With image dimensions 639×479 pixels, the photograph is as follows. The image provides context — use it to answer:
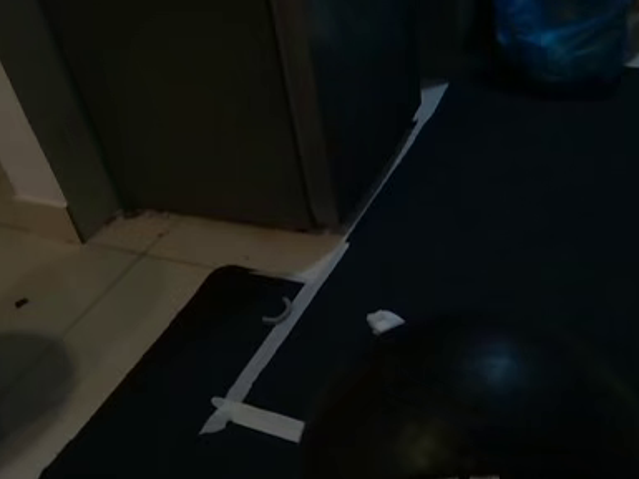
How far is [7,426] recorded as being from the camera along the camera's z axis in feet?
3.30

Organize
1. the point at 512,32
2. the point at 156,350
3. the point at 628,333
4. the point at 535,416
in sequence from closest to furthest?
the point at 535,416, the point at 628,333, the point at 156,350, the point at 512,32

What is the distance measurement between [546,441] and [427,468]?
1.8 centimetres

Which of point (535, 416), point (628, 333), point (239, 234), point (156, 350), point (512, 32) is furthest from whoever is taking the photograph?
point (512, 32)

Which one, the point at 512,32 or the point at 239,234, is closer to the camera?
the point at 239,234

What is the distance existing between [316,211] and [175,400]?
39.3 centimetres

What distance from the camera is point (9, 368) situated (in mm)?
1095

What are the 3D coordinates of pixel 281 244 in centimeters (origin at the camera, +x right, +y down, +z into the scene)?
(-6.6, 0.8, 121.6)

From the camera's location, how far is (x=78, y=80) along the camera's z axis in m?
1.21

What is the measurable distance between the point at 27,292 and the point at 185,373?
40.0cm

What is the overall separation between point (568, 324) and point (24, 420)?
31.43 inches

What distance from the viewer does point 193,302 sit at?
1.14 meters

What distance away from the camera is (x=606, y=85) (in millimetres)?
1445

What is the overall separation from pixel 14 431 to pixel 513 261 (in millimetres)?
788

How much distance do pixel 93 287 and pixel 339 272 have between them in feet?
1.43

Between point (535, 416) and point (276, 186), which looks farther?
point (276, 186)

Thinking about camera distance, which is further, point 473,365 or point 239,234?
point 239,234

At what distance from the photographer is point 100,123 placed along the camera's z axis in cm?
125.8

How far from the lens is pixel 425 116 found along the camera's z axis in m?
1.48

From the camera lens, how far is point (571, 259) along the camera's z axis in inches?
41.30

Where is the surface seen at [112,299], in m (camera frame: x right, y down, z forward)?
(-0.350, 0.101, 1.182)

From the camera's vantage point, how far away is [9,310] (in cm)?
120.8

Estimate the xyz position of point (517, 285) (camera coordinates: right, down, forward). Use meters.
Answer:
(0.310, 0.072, 1.030)
